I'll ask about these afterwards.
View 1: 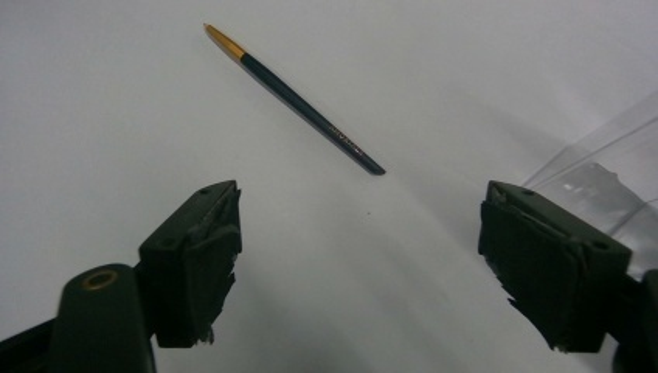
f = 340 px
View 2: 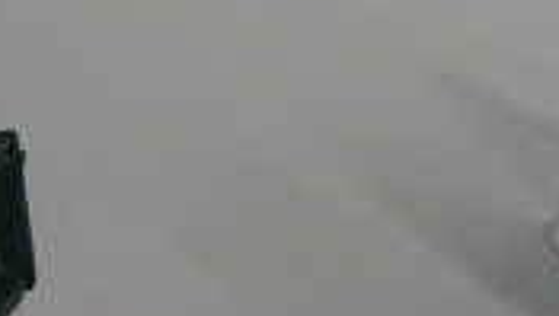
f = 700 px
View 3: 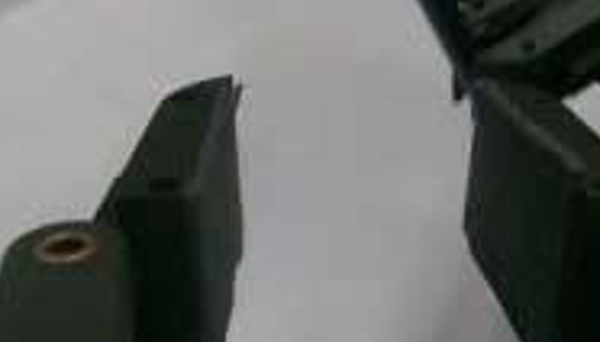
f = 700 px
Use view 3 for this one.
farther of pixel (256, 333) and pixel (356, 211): Pixel (356, 211).
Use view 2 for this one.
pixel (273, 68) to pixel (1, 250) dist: 20 cm.
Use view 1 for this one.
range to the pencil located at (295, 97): 19 cm.
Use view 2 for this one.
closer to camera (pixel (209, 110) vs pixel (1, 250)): Pixel (1, 250).
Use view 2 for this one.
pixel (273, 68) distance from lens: 28 cm.
